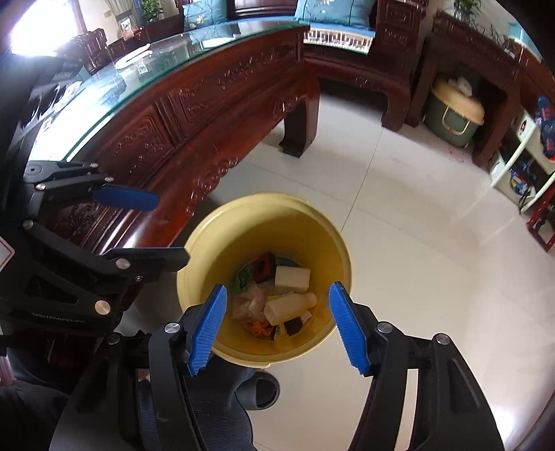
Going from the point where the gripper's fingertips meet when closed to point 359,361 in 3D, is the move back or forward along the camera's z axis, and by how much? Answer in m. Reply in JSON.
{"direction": "back", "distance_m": 0.062}

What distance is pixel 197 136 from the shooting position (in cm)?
32.4

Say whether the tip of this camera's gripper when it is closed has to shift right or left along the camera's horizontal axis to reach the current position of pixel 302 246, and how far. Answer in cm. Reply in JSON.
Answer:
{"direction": "right", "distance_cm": 5.8}

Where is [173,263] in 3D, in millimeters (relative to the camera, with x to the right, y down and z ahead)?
(-61, 18, 115)

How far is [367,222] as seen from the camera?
64.5 cm

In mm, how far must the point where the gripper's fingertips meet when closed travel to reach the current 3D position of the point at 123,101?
271

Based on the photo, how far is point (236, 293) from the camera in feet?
1.757

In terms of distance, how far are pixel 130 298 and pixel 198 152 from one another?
0.283 metres

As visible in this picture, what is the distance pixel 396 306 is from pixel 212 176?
58.5cm

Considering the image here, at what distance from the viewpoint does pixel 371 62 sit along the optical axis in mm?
620

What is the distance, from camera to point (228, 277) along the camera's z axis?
1.711 feet

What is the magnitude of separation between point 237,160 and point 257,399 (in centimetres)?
57.3

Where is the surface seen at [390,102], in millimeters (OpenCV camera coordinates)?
(511, -583, 725)

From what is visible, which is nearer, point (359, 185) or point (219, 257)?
point (219, 257)

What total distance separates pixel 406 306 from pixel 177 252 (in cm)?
63.2

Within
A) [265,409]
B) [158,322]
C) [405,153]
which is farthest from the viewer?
[405,153]

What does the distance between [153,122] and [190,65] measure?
0.100m

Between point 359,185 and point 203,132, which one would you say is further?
point 359,185

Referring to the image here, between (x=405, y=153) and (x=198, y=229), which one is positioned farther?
(x=405, y=153)

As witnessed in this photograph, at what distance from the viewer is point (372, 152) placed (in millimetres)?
787

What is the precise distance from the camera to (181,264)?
4.83 inches

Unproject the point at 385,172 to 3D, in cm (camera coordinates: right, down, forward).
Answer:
(43.0, -23.9, 73.7)

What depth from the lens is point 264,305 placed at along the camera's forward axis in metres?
0.511

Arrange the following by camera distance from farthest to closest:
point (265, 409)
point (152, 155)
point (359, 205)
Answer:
point (359, 205) > point (265, 409) > point (152, 155)

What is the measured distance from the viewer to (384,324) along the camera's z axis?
7.3cm

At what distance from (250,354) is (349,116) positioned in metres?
1.070

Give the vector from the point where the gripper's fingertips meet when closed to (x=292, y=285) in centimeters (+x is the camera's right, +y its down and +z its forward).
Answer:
(3.9, 9.1, 37.9)
